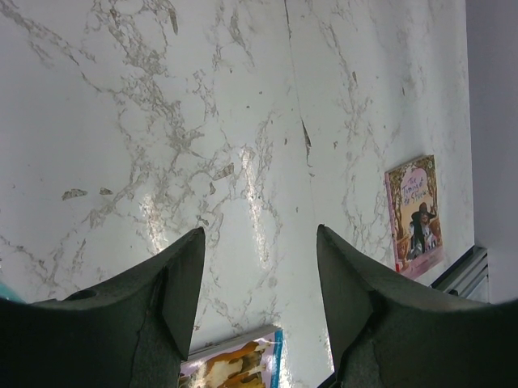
**If the dog book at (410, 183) and the bare marble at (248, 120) traded places, would the bare marble then be on the left or right of the dog book in the photo?**
right

**If you extend the line from the dog book through the bare marble beyond the bare marble, does it keep heading right or left horizontally?**
left

**If the photo is revealed on screen with an upward wipe, which of the dog book or the bare marble shows up first?**
the dog book

**Considering only the bare marble and the dog book, is the bare marble in the foreground or the background?**
the foreground

